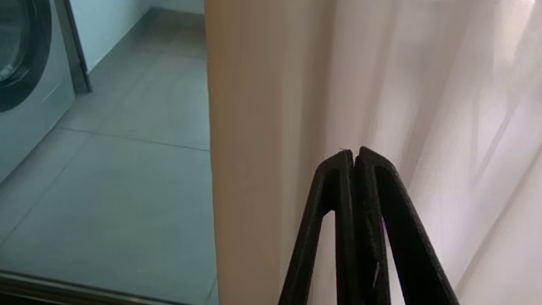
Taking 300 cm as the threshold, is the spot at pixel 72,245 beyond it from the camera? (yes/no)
no
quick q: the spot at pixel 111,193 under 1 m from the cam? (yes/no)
no
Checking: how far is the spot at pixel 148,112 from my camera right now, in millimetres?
1732 mm
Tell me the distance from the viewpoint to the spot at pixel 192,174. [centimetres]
151.5 cm
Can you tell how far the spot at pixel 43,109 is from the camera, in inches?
62.4 in
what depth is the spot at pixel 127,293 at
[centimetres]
121.4 cm
